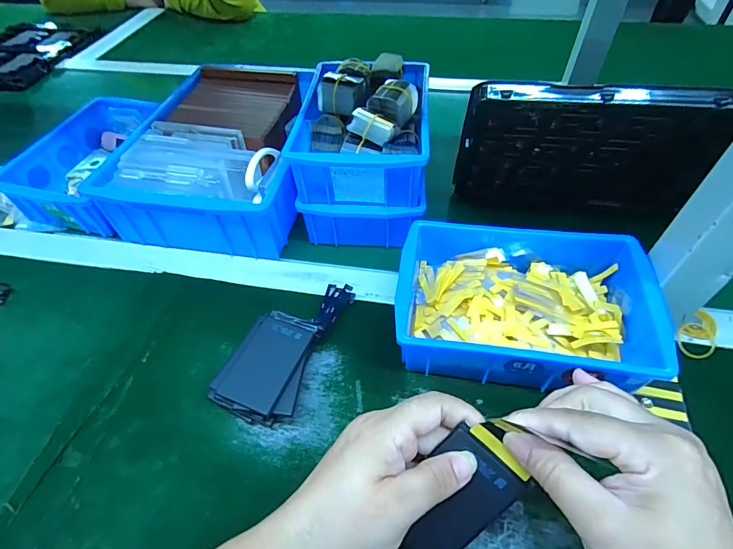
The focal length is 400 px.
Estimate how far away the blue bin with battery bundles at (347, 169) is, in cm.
43.1
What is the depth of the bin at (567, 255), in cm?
35.8
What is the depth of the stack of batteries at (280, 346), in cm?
35.9
